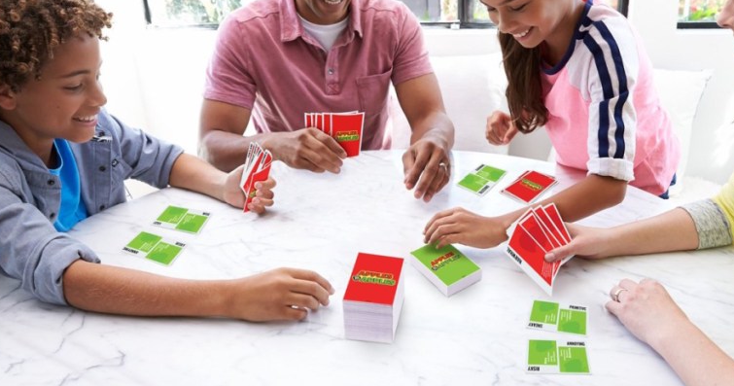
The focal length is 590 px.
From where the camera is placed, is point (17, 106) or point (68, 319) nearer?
point (68, 319)

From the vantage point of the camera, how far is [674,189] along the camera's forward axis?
2.44 metres

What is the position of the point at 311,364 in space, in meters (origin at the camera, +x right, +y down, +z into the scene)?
(-0.09, 0.28, 0.98)

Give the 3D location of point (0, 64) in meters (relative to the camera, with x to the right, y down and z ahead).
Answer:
(-0.77, -0.27, 1.30)

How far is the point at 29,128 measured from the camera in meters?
1.40

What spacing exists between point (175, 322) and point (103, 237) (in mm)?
420

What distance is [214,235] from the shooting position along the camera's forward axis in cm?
140

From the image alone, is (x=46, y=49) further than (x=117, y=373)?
Yes

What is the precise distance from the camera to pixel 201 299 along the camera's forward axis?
110cm

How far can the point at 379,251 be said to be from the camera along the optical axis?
1.29 m

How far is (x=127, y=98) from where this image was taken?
12.3ft

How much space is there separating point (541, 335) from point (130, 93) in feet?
11.1

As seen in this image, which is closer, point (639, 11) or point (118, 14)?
point (639, 11)

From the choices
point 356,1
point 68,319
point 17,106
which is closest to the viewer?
point 68,319

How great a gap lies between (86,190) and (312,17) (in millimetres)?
939

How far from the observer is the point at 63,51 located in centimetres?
136

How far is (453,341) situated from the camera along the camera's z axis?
1.00 meters

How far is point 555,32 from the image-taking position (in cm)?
149

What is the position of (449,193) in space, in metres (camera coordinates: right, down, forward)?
(0.22, 0.00, 1.55)

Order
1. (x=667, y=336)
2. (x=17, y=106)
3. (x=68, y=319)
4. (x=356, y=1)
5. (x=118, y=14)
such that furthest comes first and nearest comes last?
(x=118, y=14) > (x=356, y=1) > (x=17, y=106) > (x=68, y=319) > (x=667, y=336)

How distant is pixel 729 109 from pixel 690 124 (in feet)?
0.86

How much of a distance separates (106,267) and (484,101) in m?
2.03

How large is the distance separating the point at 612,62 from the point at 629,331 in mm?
633
